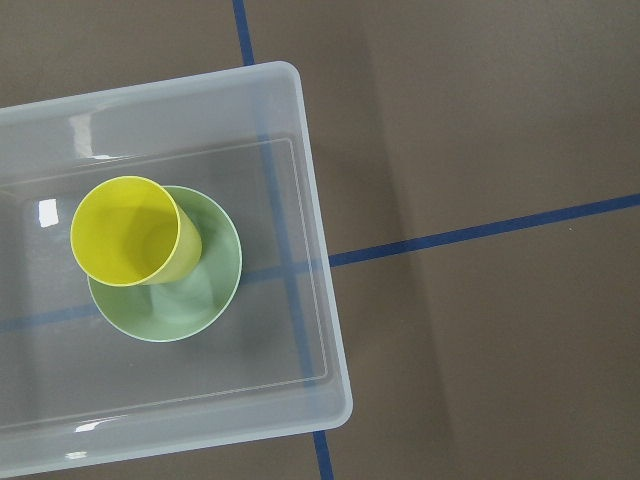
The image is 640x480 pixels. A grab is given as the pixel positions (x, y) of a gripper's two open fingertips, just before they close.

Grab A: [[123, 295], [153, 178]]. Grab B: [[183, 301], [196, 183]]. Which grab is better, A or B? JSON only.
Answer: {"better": "A", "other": "slips"}

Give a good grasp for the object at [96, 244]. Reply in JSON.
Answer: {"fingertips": [[115, 293], [163, 180]]}

